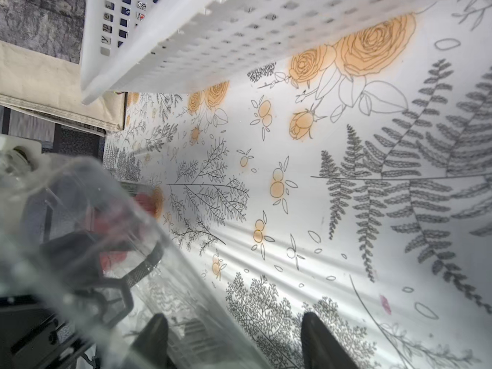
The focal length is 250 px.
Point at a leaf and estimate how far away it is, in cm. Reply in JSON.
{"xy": [387, 97], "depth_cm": 12.6}
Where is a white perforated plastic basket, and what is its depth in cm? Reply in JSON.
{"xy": [238, 15], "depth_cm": 10.7}
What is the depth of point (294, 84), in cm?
17.2
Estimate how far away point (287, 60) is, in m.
0.179
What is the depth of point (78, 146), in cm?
62.6
